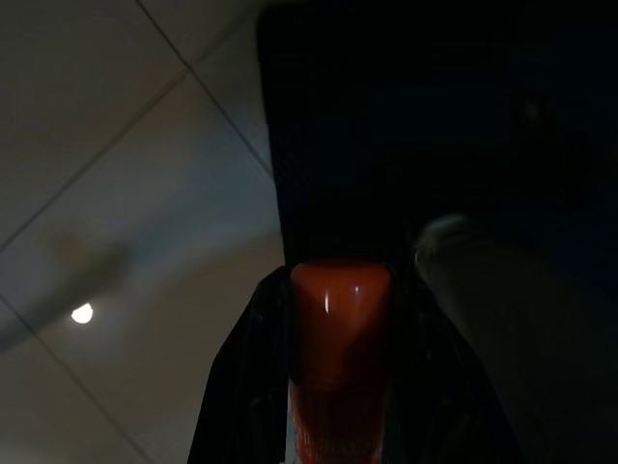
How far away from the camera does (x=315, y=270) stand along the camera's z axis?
97 millimetres

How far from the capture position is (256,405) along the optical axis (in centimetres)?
6.6

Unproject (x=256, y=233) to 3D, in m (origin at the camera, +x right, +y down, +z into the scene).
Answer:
(-0.095, 0.004, 0.666)

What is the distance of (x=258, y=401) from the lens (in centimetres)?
6.7

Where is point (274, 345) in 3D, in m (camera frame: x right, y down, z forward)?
(-0.007, 0.022, 0.077)

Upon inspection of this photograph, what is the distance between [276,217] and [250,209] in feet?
0.163

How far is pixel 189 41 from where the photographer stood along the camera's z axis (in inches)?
25.26

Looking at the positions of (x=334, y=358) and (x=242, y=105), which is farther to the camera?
(x=242, y=105)

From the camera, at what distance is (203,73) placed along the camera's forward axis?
64.6 centimetres

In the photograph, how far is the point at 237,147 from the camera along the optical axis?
2.149ft

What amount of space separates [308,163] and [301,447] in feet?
1.801

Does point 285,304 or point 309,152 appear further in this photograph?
point 309,152

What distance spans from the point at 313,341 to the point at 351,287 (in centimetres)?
1.6

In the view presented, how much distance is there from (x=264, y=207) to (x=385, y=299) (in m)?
0.575

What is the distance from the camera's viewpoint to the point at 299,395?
0.098m

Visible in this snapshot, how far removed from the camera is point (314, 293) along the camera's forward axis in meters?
0.092

